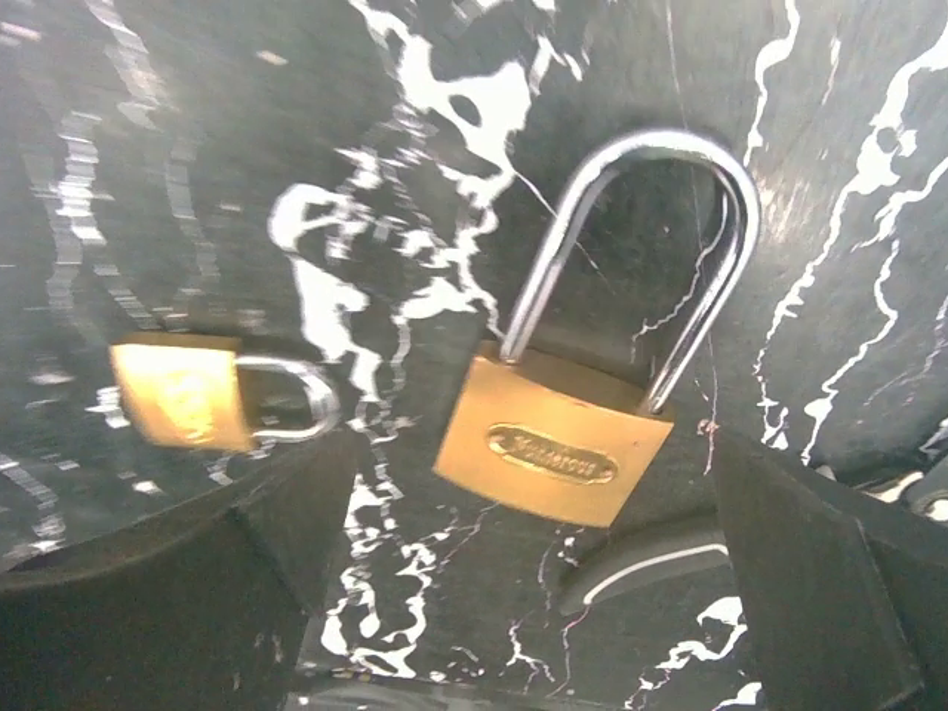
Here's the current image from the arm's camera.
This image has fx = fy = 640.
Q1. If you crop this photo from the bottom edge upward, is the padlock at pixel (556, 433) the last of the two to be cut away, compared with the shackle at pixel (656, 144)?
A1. No

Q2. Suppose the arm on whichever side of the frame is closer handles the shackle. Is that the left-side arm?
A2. No

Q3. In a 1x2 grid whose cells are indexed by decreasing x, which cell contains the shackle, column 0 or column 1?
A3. Column 0

